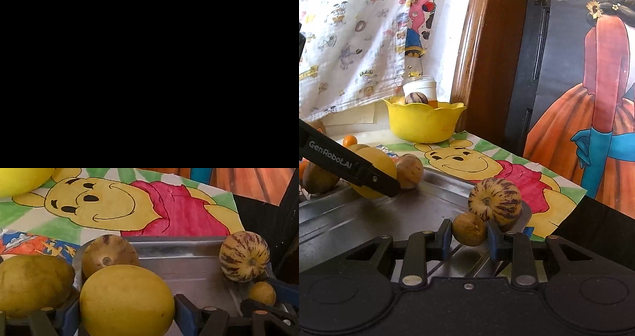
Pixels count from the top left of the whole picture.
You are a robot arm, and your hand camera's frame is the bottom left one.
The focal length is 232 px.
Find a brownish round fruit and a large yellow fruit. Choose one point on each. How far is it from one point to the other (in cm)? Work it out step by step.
Brownish round fruit: at (109, 255), depth ≈ 18.8 cm
Large yellow fruit: at (126, 307), depth ≈ 11.7 cm
Gap in the image plane ≈ 2.7 cm
Depth gap = 18.8 - 11.7 = 7.1 cm
Straight-line distance = √(gap in the image plane² + depth gap²) = √(2.7² + 7.1²) = 7.6 cm
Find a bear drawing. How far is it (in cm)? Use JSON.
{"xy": [126, 204], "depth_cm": 34.5}
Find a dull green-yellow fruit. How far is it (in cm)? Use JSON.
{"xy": [30, 285], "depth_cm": 14.4}
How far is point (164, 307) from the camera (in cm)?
12.3
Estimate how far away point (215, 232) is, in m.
0.323
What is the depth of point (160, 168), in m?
0.668
